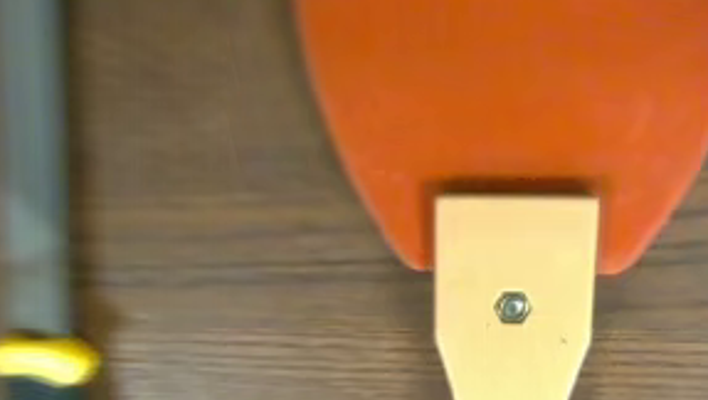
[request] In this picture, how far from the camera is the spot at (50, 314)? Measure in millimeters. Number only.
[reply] 211
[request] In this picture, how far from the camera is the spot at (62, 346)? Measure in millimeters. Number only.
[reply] 204
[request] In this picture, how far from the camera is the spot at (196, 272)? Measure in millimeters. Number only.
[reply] 205
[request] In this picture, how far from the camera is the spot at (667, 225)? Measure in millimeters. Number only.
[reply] 180
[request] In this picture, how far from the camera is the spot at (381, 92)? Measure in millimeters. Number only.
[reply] 186
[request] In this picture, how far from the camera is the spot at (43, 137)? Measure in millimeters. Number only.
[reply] 208
